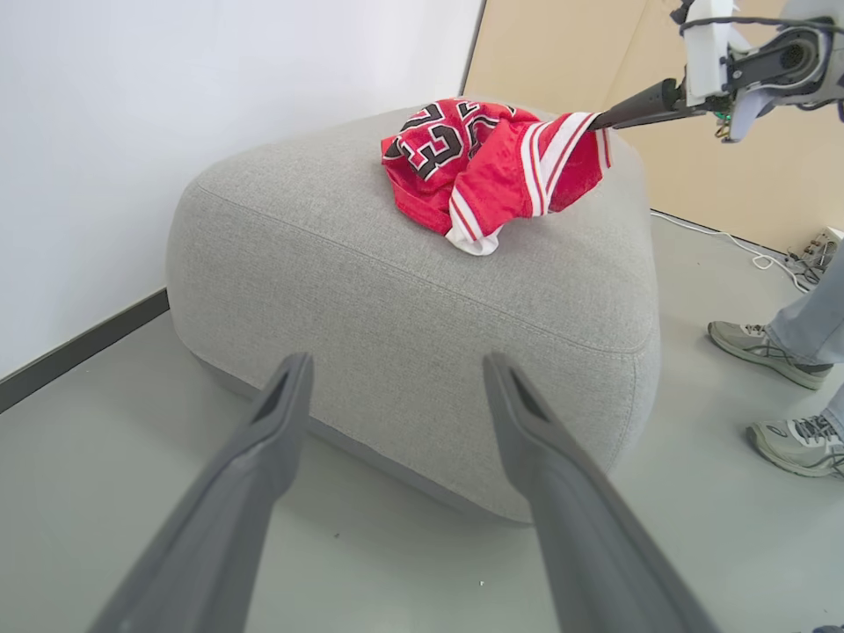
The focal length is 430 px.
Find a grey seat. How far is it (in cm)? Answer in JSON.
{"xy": [415, 309], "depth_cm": 38.8}
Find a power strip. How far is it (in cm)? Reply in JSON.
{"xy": [811, 251], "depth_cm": 153.6}
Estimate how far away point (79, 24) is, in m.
0.464
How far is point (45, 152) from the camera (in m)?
0.491
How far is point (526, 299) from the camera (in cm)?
37.6
